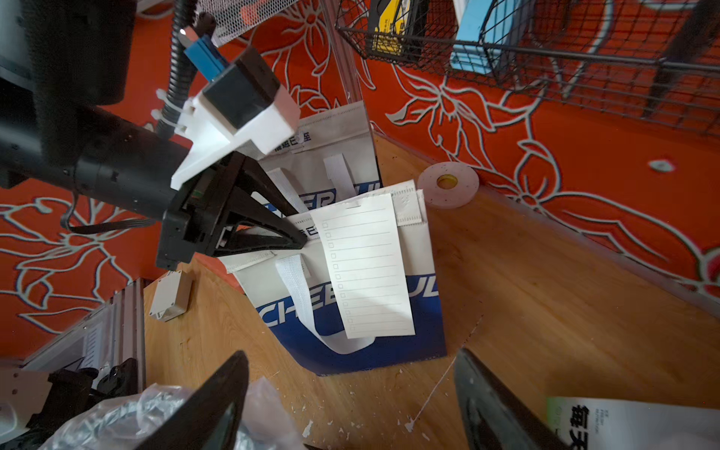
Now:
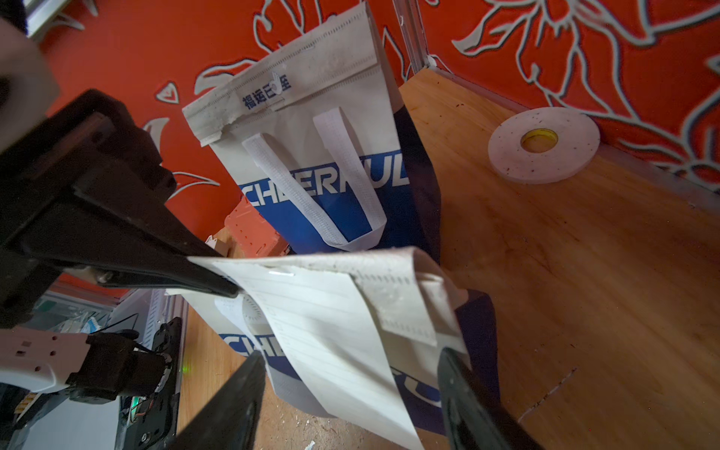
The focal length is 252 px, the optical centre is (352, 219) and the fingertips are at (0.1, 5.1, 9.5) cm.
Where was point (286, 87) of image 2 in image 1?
[307, 139]
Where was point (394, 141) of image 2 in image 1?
[375, 175]
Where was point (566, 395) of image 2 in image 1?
[480, 330]
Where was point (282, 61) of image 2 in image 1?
[307, 124]
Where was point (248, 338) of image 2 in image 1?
[289, 299]
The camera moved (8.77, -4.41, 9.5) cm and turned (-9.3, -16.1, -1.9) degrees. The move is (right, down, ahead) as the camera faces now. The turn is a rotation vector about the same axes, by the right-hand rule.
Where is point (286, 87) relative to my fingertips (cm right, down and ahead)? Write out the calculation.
Same point in image 1: (307, 139)
Lens distortion: small
Without the rotation = (307, 139) rotated by (9.3, 16.1, 1.9) degrees = (381, 92)
Parallax in x = 381 - 286 = 95 px
Pixels from centre = 381 - 352 = 29 px
Depth = (focal length * move right - pixels from centre * move ahead) / parallax = (252 * 8.77 - 29 * 9.5) / 95 = (2210.04 - 275.5) / 95 = 1934.54 / 95 = 20.4 cm
Right of the camera: about -5.3 cm
Down from the camera: about -9.9 cm
Offset = (right, down, depth) - fingertips = (-5.3, -9.9, 20.4) - (0.1, 5.1, 9.5) = (-5.4, -15.0, 10.9) cm
Between the fingers? no
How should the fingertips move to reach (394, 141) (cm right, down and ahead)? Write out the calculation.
Same point in image 1: (375, 175)
Lens distortion: small
Without the rotation = (375, 175) rotated by (9.3, 16.1, 1.9) degrees = (456, 128)
Parallax in x = 456 - 394 = 62 px
Pixels from centre = 456 - 352 = 104 px
Depth = (focal length * move right - pixels from centre * move ahead) / parallax = (252 * 8.77 - 104 * 9.5) / 62 = (2210.04 - 988) / 62 = 1222.04 / 62 = 19.7 cm
Right of the camera: about 3.3 cm
Down from the camera: about -5.7 cm
Offset = (right, down, depth) - fingertips = (3.3, -5.7, 19.7) - (0.1, 5.1, 9.5) = (3.2, -10.8, 10.2) cm
Between the fingers? no
